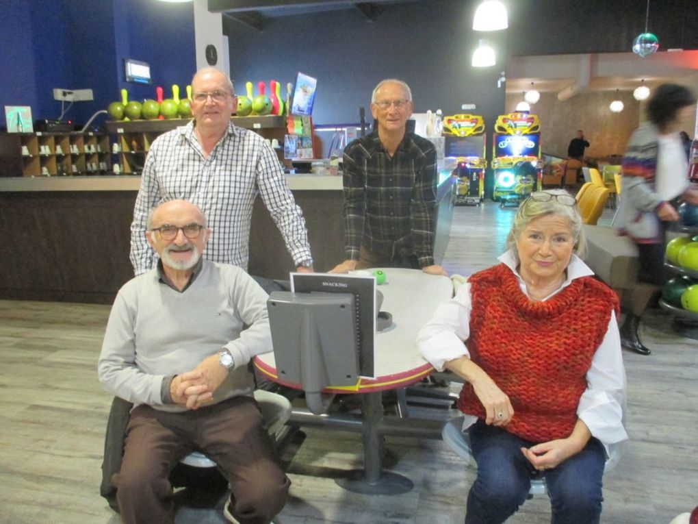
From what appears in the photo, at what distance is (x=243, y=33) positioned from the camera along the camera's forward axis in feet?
42.7

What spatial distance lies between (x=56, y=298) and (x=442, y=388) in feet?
12.4

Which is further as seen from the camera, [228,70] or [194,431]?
[228,70]

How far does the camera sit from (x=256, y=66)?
13117 mm

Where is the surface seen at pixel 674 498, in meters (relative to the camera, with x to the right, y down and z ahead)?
(1.30, 0.95, 2.38)

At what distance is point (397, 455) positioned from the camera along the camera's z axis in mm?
2719

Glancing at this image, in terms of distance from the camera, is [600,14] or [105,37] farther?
[600,14]

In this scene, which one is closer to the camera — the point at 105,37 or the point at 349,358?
the point at 349,358

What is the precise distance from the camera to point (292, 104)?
6.64 metres

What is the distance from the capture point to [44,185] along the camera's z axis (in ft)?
16.8

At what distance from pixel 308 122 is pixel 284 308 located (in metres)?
5.49

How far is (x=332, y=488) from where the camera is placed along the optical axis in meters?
2.48

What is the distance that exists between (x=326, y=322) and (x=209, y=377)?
22.6 inches

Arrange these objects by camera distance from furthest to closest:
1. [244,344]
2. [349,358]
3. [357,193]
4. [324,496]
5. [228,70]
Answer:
[228,70] → [357,193] → [324,496] → [244,344] → [349,358]

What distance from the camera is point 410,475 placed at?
101 inches

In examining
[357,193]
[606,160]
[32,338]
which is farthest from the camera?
[606,160]

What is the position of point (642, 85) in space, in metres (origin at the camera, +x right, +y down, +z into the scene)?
(8.75, -5.24, 17.70)

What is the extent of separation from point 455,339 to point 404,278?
0.97 m

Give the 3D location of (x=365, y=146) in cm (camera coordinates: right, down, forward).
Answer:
(9, -58, 302)

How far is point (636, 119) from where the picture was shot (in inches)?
765

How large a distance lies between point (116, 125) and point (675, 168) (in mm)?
6551

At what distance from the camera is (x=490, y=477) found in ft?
5.47

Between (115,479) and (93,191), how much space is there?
3.76 meters
